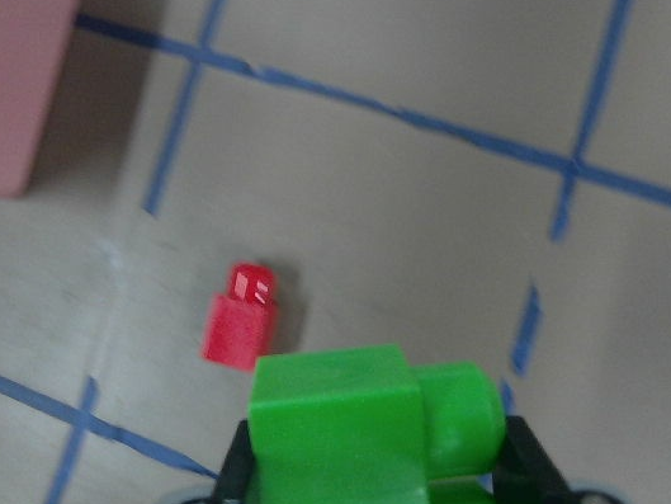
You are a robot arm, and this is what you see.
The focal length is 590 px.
> How far from the camera would you say the spot at x=150, y=385 is?
[A] 224 mm [B] 998 mm [C] 368 mm [D] 606 mm
C
> How much distance separates the camera from the spot at x=475, y=434?
[A] 291 mm [B] 141 mm
B
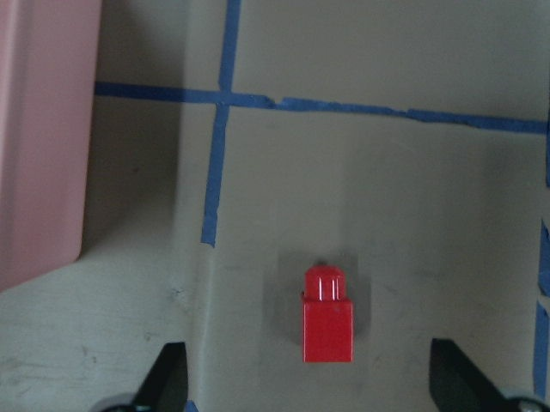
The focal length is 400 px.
> How far from the camera would you say the spot at x=31, y=260 is?
[A] 210 mm [B] 578 mm [C] 349 mm
A
> How much distance separates the camera from the spot at x=360, y=122?
[A] 157 mm [B] 517 mm [C] 87 mm [D] 285 mm
D
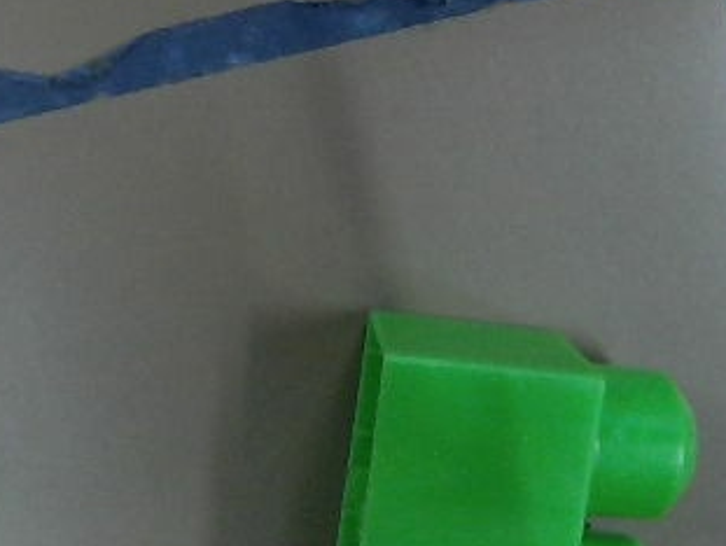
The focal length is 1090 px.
> How far from the camera would you say the spot at x=3, y=348 is?
[A] 1382 mm [B] 386 mm [C] 204 mm [D] 731 mm
C
> How much distance separates the camera from the spot at x=722, y=227?
[A] 43 mm [B] 124 mm [C] 209 mm [D] 73 mm
C
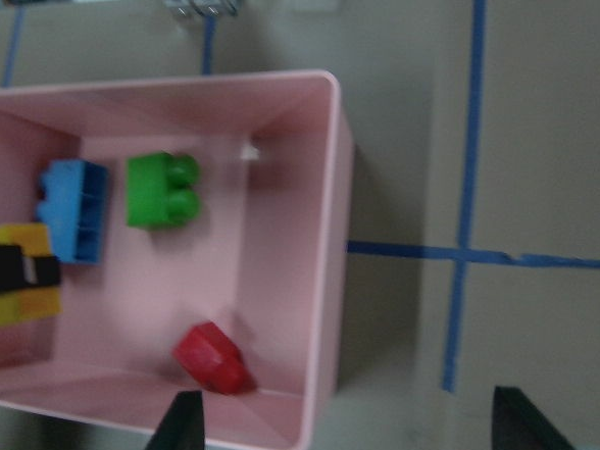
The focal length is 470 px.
> How far from the camera would you say the spot at x=385, y=48 is?
[A] 401 mm [B] 586 mm
A
> How much distance separates the camera from the spot at x=436, y=55?
[A] 388 mm [B] 738 mm
A
